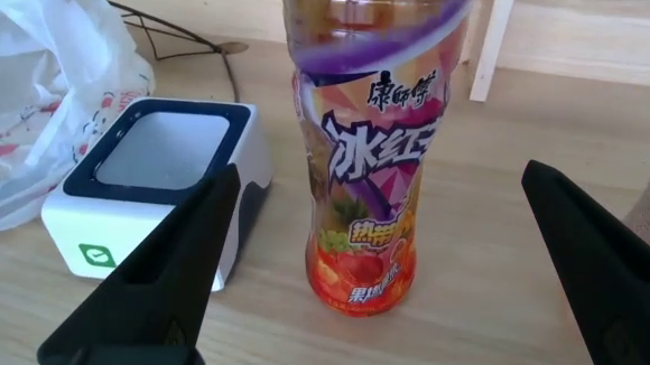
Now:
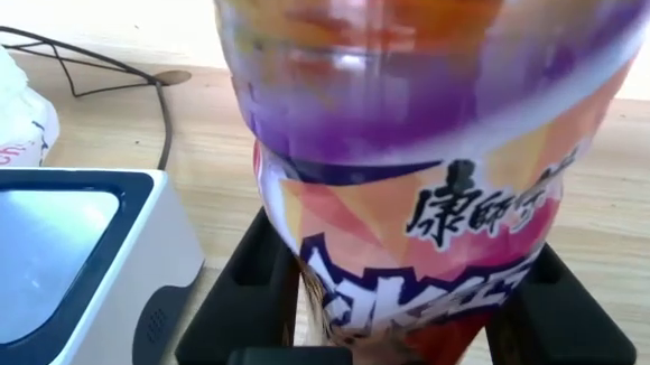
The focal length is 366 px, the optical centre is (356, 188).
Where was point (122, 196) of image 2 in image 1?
[231, 119]
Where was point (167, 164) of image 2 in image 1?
hidden
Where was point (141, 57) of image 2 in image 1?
[207, 29]
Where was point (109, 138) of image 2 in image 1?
[189, 92]
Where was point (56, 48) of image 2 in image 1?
[142, 19]
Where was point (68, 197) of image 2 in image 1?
[196, 118]
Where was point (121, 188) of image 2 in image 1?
[229, 114]
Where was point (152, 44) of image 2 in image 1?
[218, 18]
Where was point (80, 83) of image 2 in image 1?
[160, 49]
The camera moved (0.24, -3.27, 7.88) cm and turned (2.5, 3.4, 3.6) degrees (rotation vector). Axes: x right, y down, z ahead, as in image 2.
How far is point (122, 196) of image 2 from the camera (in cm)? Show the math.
In image 1: (231, 119)
Lens distortion: small
Corrected for the turn = (231, 119) rotated by (-2.5, -3.4, -3.6) degrees = (203, 143)
Disparity in x = 203 - 122 = 81 px
Pixels from centre = 203 - 356 = -153 px
Depth = (focal length · move right - pixels from centre · move ahead) / disparity = (366 · 0.24 - (-153) · 7.88) / 81 = (87.84 - (-1205.64)) / 81 = 1293.48 / 81 = 16.0 cm
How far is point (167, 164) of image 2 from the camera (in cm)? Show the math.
In image 1: hidden, so can't triangulate
Depth ≈ 29.1 cm
